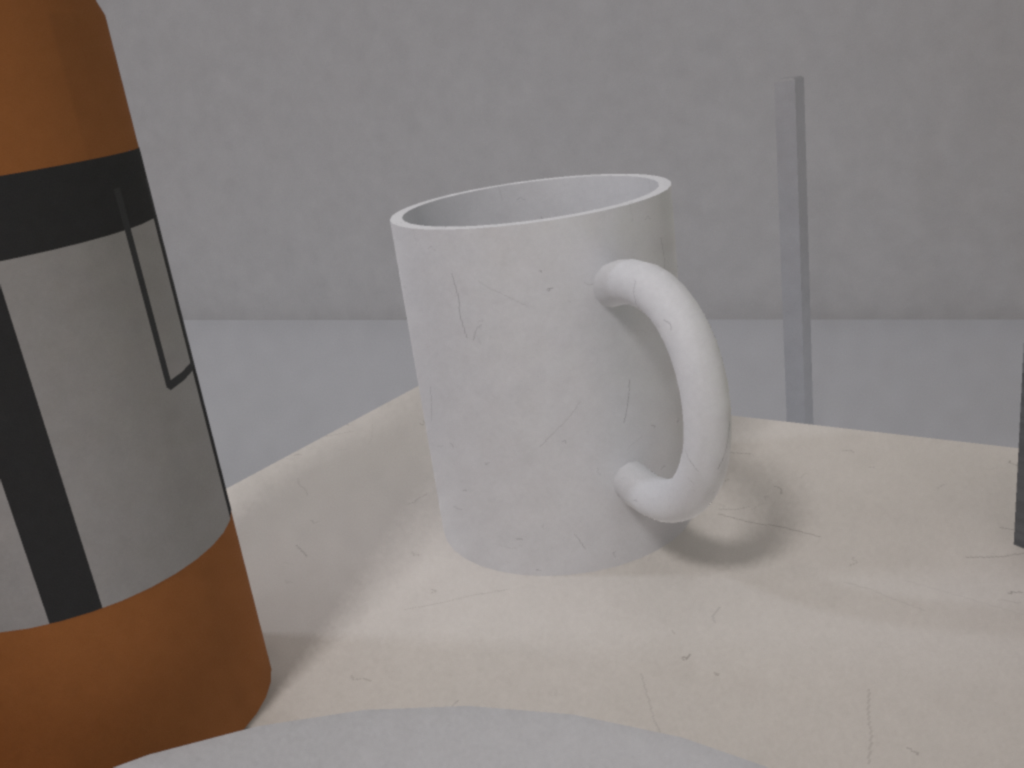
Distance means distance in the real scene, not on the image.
From pixel 52,266 to pixel 630,467 it is 13.3 cm.
The depth of pixel 630,467 is 22.8 cm.
From the look of it, pixel 52,266 is 15.2 cm from the camera.
Measured from the camera, pixel 511,288 is 21.2 cm away.
In camera coordinates, pixel 248,53 has a depth of 346.1 cm.
Pixel 807,371 is at a depth of 185.6 cm.
